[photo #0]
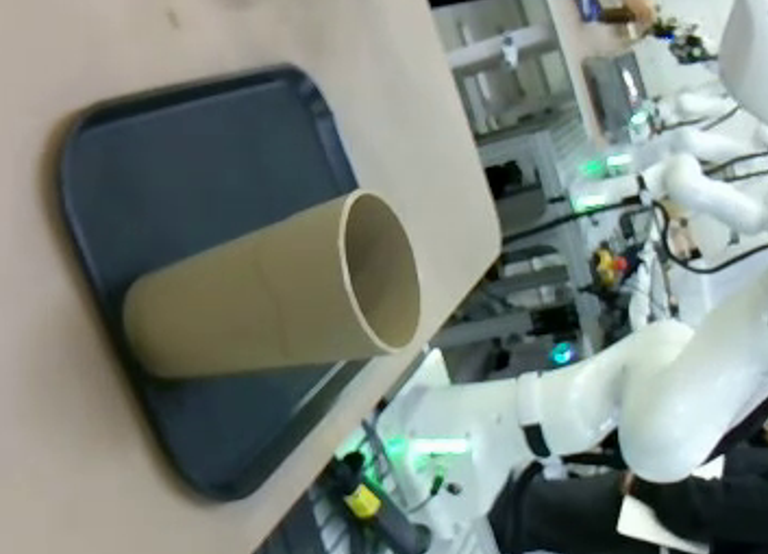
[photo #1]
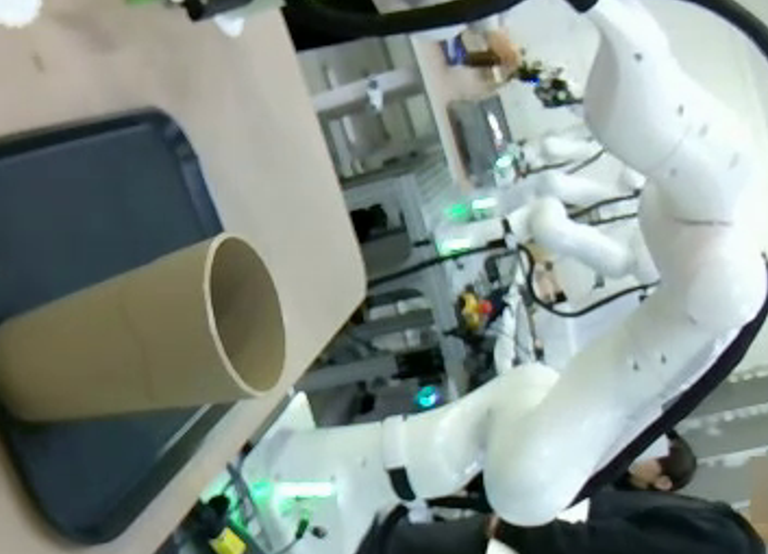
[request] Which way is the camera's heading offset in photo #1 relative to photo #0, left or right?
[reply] right
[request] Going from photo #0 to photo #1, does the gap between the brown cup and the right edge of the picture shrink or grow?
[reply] grow
